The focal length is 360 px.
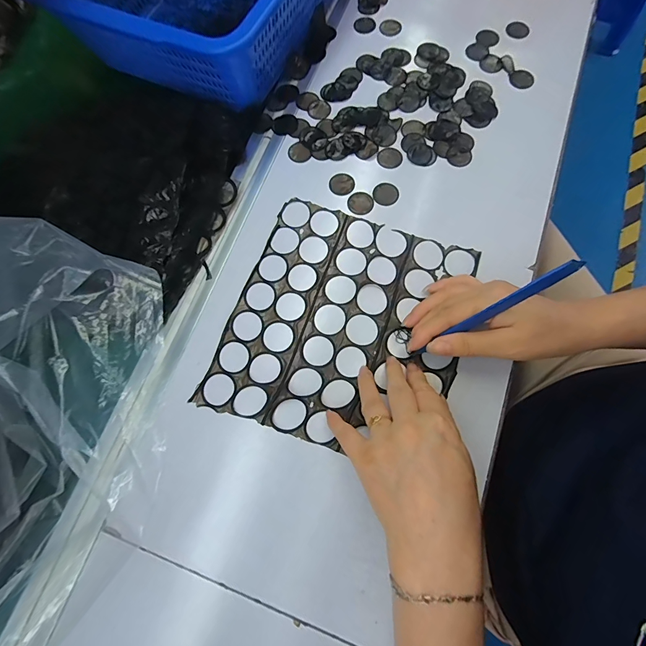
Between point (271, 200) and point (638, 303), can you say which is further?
point (271, 200)

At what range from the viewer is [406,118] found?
0.418 metres

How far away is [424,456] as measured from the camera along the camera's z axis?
0.241 m

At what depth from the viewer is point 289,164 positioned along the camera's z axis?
0.409 metres

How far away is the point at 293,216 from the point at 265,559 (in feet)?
1.061

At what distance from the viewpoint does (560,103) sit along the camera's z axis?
0.424 meters

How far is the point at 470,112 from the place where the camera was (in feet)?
1.362

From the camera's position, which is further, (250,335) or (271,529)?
(250,335)

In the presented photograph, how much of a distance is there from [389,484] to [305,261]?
8.89 inches

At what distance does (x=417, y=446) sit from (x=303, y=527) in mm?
136

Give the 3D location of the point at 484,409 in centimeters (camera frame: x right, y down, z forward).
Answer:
(14.8, 7.9, 33.2)

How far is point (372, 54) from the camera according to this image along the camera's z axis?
447mm

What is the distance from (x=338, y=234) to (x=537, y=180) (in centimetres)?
22.5

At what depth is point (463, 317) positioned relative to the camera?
0.958 feet

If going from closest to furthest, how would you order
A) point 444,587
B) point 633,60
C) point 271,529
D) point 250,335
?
1. point 444,587
2. point 271,529
3. point 250,335
4. point 633,60

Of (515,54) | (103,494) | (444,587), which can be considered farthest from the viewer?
(515,54)

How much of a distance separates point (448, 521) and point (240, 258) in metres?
0.295

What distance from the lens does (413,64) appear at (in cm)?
44.1

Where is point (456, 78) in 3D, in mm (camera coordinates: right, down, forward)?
(157, -289, 429)

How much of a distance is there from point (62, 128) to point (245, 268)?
31.8 cm

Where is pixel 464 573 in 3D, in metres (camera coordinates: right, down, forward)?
(0.083, 0.147, 0.214)

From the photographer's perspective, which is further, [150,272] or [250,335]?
[250,335]

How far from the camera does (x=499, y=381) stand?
329 mm
